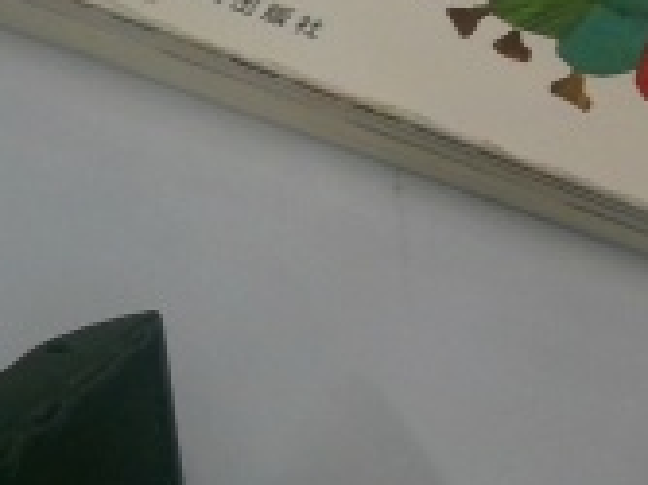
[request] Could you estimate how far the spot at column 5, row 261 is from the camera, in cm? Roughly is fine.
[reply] 14 centimeters
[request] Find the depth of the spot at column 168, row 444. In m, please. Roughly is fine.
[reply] 0.08 meters
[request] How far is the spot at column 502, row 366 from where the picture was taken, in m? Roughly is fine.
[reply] 0.12 meters
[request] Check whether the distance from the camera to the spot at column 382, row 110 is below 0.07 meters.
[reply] No
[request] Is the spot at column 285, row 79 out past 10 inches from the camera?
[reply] No
